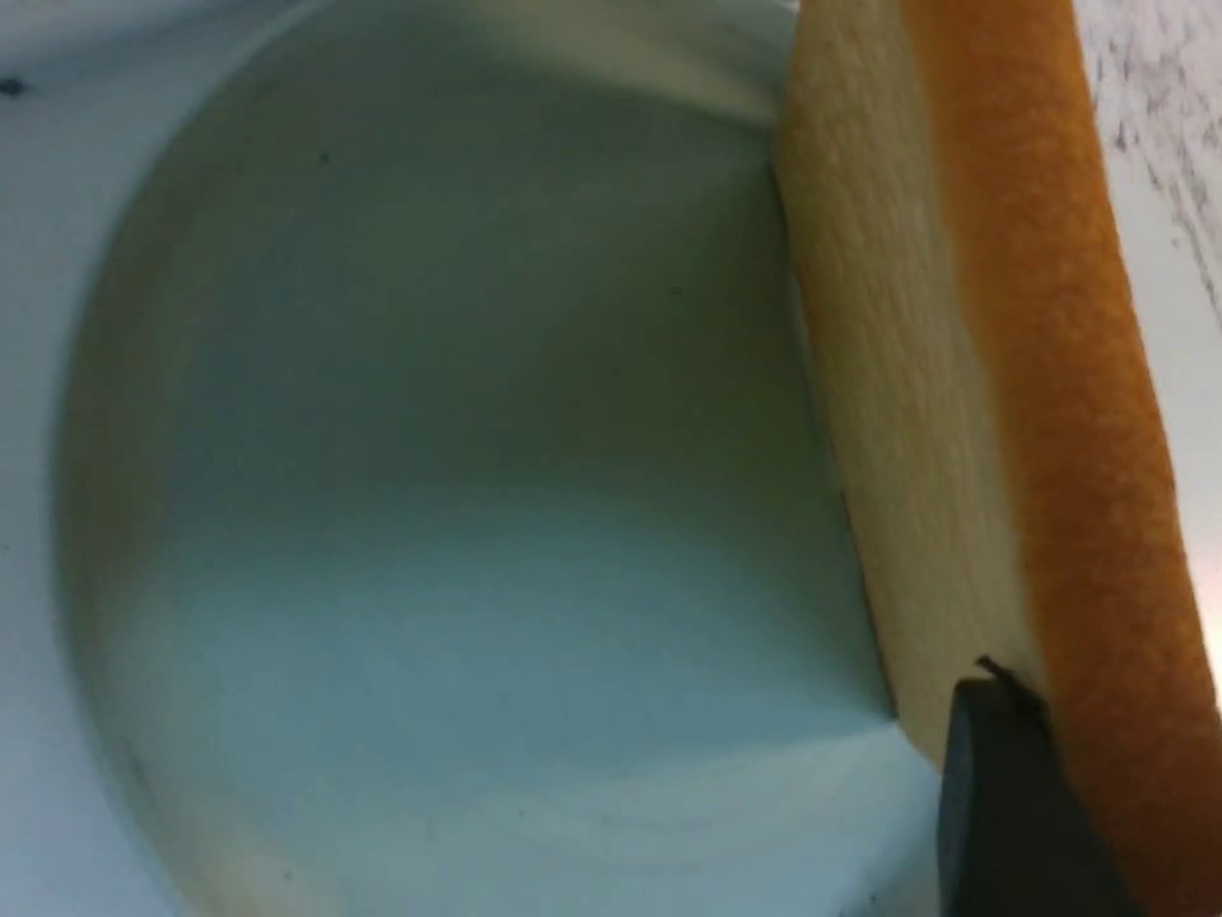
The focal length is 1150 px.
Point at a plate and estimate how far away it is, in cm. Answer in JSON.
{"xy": [419, 508], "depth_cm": 15.7}
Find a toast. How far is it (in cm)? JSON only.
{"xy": [990, 383], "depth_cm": 10.6}
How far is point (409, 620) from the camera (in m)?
0.153
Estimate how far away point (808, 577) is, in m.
0.189
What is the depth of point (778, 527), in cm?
18.7
